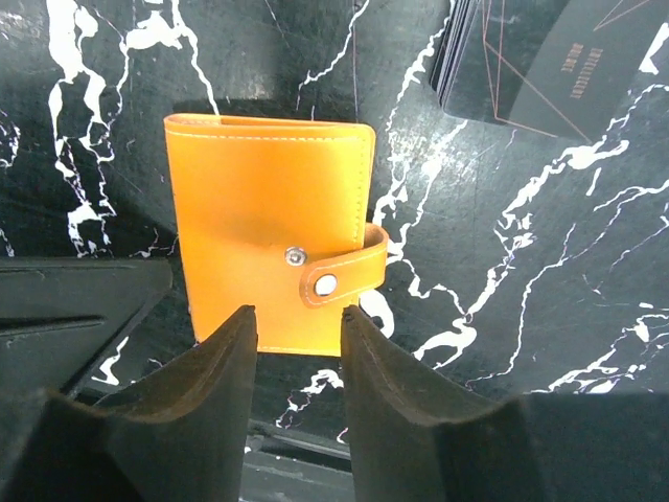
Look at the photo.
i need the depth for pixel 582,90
14.8 centimeters
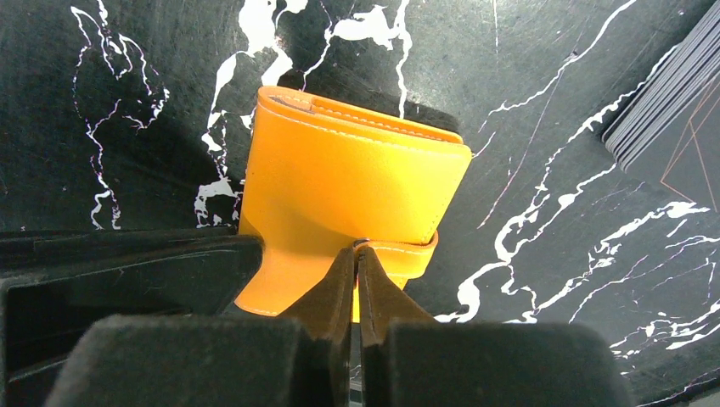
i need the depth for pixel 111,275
10.0 centimeters
